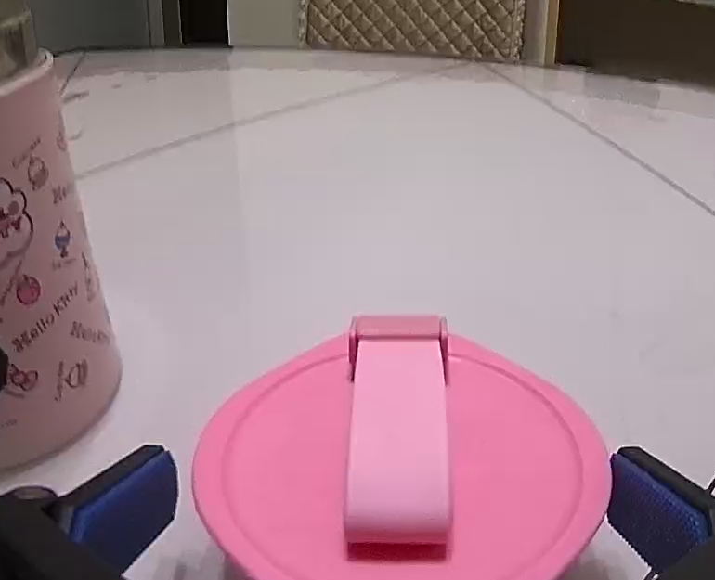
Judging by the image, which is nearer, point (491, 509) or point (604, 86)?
point (491, 509)

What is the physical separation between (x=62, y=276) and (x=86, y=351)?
2.7 centimetres

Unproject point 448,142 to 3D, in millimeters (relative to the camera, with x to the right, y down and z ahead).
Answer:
(55, -90, 414)

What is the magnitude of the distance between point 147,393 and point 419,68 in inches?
17.07

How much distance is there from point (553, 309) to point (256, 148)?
224 millimetres

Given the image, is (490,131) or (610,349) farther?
(490,131)

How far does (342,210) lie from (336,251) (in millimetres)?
41

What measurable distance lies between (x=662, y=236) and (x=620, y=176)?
0.237ft

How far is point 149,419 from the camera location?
0.210 metres

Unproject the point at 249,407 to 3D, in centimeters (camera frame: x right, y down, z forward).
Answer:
(-2.6, 2.8, 16.4)

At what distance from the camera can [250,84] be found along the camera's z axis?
0.538 m

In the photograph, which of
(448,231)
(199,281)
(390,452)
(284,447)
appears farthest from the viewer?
(448,231)

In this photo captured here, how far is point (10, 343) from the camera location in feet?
0.570

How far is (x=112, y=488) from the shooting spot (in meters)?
0.112

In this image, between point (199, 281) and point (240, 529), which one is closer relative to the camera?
point (240, 529)

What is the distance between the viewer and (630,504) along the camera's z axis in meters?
0.126

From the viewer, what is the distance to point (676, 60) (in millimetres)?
1125

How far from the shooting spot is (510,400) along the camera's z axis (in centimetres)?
16.1

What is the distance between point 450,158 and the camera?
39.0 cm

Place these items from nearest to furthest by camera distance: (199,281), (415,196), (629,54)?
(199,281)
(415,196)
(629,54)

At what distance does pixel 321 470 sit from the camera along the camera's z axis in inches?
5.80

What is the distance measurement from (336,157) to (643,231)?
0.176m

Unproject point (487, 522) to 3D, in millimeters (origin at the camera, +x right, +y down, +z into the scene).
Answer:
(26, 47, 132)
